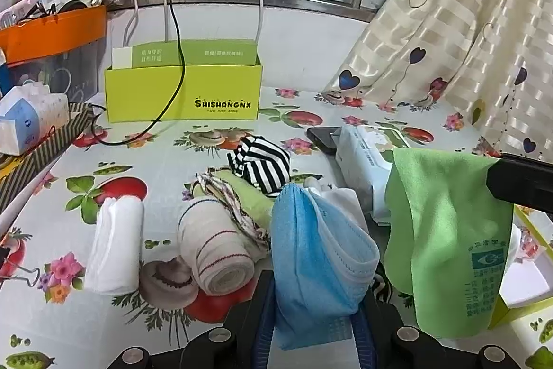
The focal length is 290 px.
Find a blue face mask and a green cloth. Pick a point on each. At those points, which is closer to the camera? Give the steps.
Blue face mask: at (325, 260), depth: about 10.2 cm
Green cloth: at (447, 249), depth: about 13.8 cm
Depths: 10.2 < 13.8
Answer: blue face mask
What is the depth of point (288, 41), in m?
0.57
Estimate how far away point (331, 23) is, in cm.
54.9
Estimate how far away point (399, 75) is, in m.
0.60
